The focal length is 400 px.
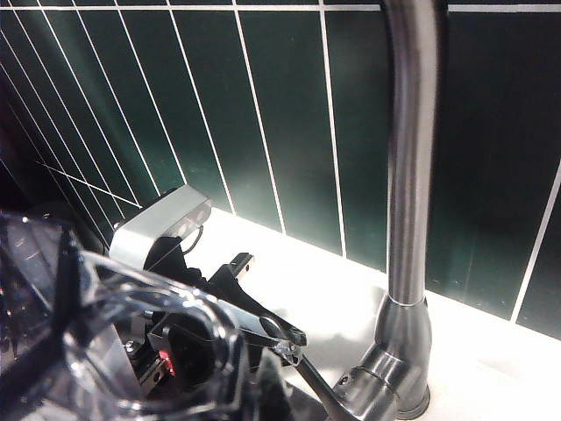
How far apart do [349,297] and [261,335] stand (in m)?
0.18

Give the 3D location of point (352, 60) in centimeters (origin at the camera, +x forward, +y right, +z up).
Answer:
(27.2, 4.6, 10.1)

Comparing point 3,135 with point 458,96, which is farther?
point 3,135

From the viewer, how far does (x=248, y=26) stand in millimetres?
308

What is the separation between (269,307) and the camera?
446 millimetres

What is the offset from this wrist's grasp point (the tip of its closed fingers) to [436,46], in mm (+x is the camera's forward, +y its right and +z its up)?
(58, 67, 100)

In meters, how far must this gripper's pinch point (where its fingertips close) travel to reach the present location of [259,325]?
0.18

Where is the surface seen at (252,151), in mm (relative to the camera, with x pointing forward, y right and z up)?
(394, -32, 57)

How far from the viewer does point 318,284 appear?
0.45 m

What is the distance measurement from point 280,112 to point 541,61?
0.19 metres

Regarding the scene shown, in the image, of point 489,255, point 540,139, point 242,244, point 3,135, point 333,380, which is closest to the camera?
point 540,139

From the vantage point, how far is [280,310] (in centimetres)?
44.0

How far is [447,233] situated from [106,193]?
1.934 ft

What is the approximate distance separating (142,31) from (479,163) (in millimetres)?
325

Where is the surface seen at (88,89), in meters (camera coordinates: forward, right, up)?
(0.521, -0.256, 0.155)

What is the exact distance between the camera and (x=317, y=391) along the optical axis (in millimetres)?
265

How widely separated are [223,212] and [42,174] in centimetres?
57.3

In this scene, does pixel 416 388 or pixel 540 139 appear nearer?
pixel 540 139

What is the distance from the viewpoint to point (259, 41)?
1.014ft

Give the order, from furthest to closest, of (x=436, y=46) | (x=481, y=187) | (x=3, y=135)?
(x=3, y=135), (x=481, y=187), (x=436, y=46)

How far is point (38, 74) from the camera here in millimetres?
586

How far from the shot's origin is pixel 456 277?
13.14 inches

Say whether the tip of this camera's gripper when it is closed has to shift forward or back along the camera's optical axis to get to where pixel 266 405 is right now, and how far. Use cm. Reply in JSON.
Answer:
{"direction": "back", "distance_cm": 1.8}

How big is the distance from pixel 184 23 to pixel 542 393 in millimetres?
436

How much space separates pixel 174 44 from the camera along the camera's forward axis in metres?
0.37

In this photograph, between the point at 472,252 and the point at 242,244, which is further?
the point at 242,244

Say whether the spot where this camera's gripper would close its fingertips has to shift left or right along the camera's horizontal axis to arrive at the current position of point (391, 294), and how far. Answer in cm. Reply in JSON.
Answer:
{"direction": "right", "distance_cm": 7.8}
